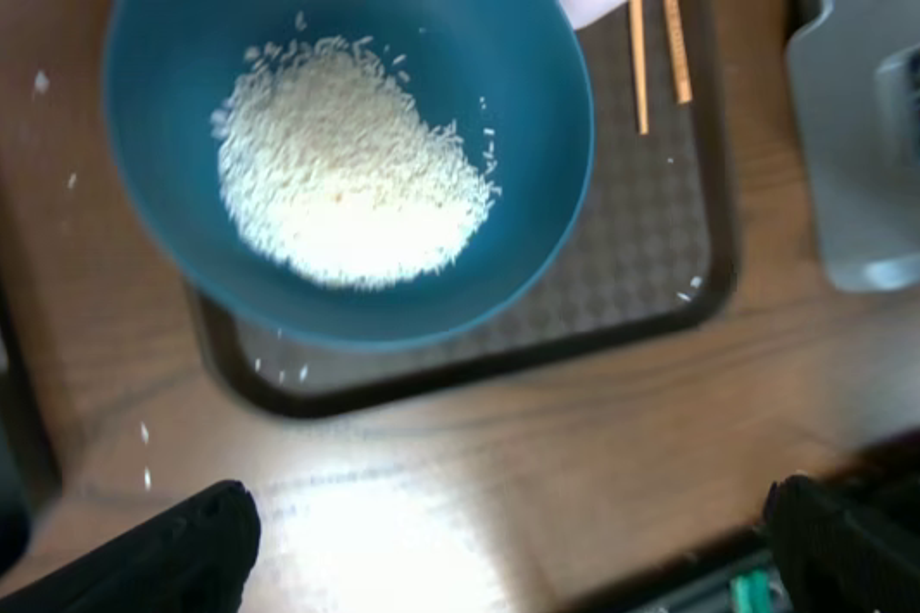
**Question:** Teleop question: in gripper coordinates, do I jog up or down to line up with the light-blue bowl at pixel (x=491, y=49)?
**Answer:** up

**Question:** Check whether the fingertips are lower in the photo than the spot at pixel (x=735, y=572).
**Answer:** no

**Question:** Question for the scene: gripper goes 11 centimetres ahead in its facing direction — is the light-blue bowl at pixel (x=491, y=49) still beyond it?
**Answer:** yes

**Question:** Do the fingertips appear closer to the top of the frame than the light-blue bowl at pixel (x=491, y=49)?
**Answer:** no

